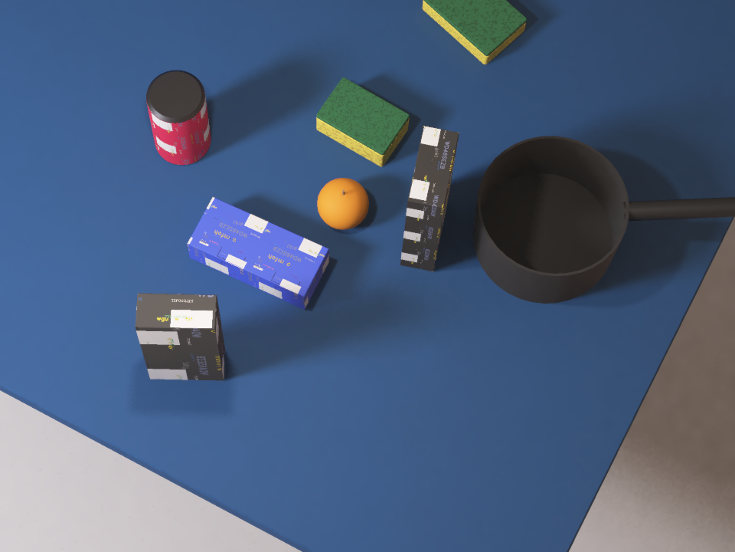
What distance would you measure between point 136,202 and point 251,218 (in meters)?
0.148

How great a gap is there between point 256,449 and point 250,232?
0.246 metres

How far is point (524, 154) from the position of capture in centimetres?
205.5

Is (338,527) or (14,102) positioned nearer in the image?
(338,527)

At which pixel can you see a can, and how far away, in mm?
(178, 116), 1996 mm

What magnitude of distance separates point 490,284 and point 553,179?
15.2cm

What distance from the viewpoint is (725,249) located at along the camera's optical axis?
2.795 m

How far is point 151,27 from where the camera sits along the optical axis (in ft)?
7.125

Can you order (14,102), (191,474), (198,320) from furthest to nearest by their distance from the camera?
(14,102) → (191,474) → (198,320)

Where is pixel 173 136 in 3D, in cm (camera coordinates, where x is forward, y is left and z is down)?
(203.1, 22.0, -15.8)

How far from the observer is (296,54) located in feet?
7.100

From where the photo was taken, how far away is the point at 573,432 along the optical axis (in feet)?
6.575

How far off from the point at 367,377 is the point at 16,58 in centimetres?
57.9

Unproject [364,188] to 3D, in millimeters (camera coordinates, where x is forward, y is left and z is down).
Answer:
(2061, 4, -100)

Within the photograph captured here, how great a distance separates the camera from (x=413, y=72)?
7.084 feet

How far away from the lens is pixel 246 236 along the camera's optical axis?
2030 mm

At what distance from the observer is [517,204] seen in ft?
6.879

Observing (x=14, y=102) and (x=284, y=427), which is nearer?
(x=284, y=427)
